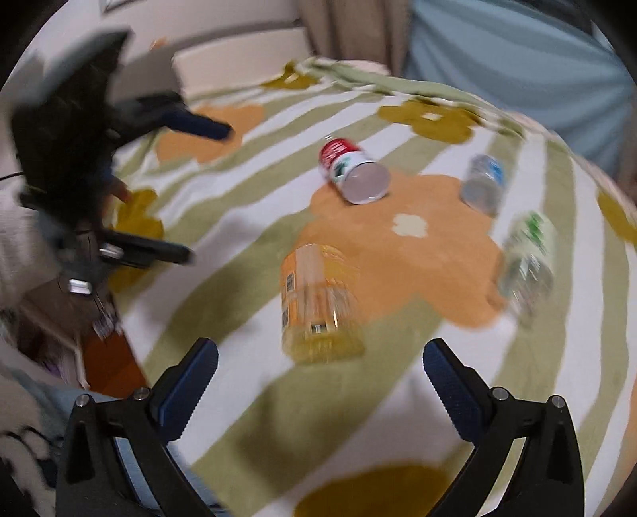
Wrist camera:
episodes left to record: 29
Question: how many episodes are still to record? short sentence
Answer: There are 29 episodes left to record.

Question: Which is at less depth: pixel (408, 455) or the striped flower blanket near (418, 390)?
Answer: Pixel (408, 455) is the nearer one.

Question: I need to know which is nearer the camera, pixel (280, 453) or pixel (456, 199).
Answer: That's pixel (280, 453).

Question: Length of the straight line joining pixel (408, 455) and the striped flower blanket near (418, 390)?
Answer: roughly 5.1 centimetres

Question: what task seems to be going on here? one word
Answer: Grasping

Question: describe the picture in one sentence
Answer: A gripper's jaws reach over a green and white striped flower-print cloth with several small containers lying or standing on it, while another gripper is visible on the left.

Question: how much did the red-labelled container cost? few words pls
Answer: can't tell from a photo

